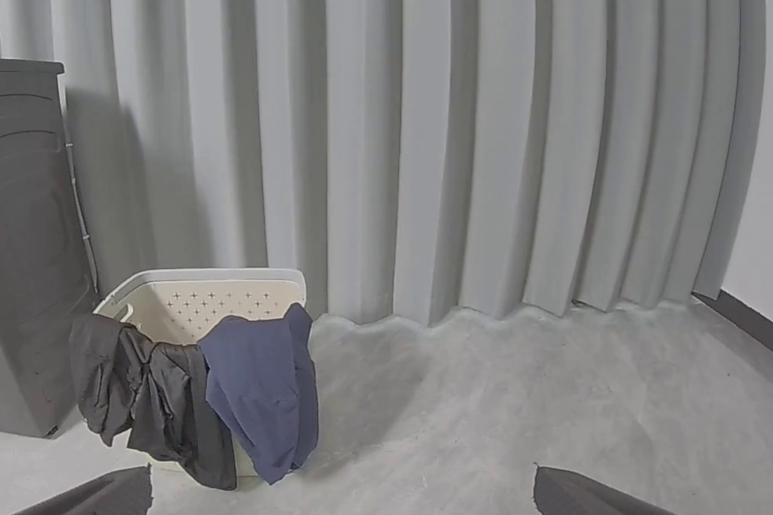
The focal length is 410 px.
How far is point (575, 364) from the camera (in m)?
1.058
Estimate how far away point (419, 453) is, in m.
0.810
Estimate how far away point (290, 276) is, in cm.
84.1
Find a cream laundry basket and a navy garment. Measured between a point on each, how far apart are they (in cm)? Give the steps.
Cream laundry basket: pixel (172, 306), depth ≈ 86.9 cm
Navy garment: pixel (262, 378), depth ≈ 58.7 cm
Offset across the image ≈ 26.1 cm
Depth offset = 86.9 − 58.7 = 28.2 cm
Straight-line distance = √(offset across the image² + depth offset²) = √(26.1² + 28.2²) = 38.4 cm
